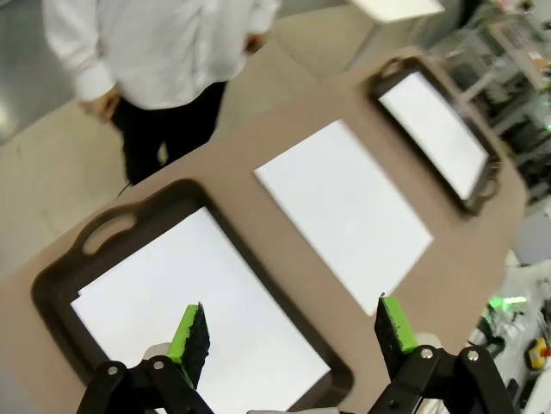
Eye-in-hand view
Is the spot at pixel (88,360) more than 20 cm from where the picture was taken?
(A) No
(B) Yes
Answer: B
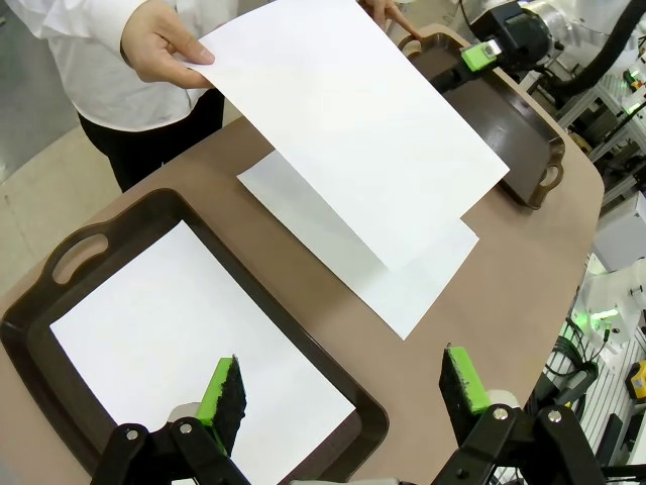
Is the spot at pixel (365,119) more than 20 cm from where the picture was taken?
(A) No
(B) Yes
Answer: B
